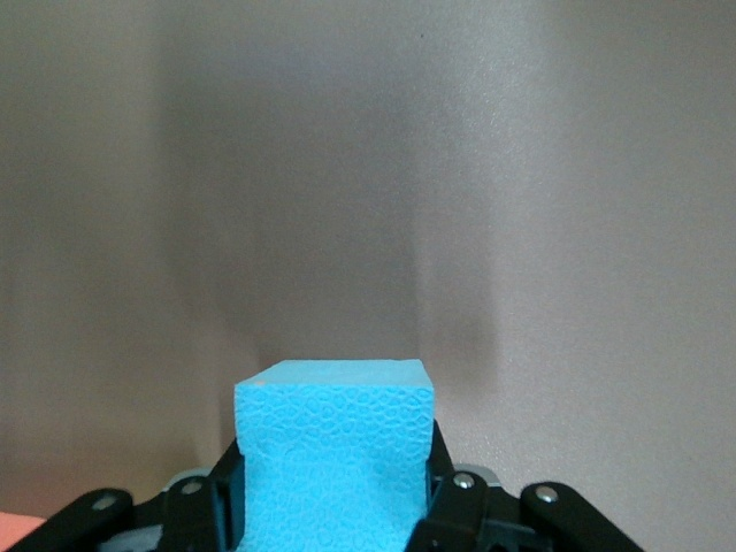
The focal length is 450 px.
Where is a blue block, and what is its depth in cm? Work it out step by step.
Pixel: (334, 434)
Edges: (244, 455), (428, 455)
Size in the image = 428 - 244 = 184 px
Real size ≈ 5.4 cm
Distance = focal length * real size / size in the image = 450 * 5.4 / 184 = 13.2 cm
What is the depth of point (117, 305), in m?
0.20
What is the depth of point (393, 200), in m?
0.19
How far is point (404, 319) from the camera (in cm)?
18.8
